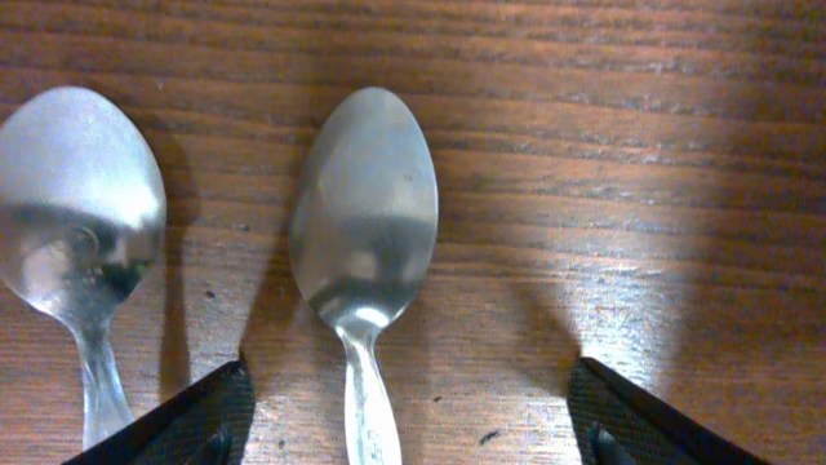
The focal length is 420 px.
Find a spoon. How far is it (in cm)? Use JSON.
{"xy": [365, 215], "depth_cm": 7.7}
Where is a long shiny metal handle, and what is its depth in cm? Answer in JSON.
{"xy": [371, 404], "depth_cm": 8.7}
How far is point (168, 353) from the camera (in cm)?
9.5
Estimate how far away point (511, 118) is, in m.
0.081
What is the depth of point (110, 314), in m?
0.077
